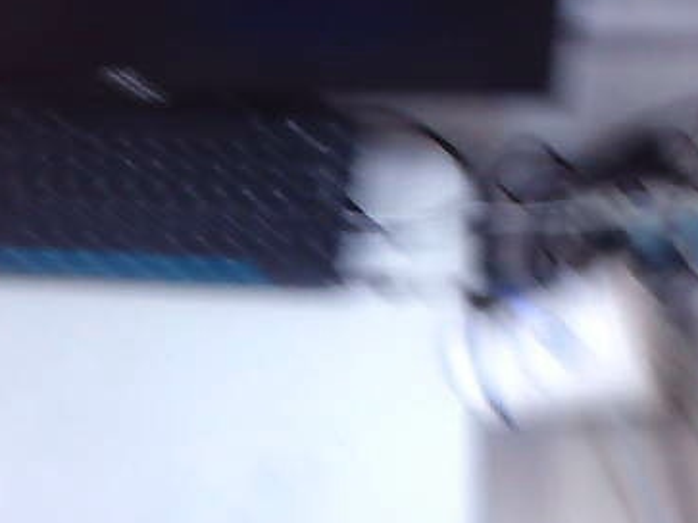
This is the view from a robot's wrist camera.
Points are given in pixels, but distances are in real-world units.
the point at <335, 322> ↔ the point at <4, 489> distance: 19.2 centimetres.
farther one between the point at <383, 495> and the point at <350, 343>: The point at <350, 343>.
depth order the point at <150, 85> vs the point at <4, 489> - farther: The point at <150, 85>.
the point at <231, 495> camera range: 41.9 centimetres.
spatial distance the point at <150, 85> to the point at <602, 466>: 36.5 centimetres.
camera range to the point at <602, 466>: 48.3 centimetres.
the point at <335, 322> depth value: 51.4 centimetres.
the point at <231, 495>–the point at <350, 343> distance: 11.7 centimetres.
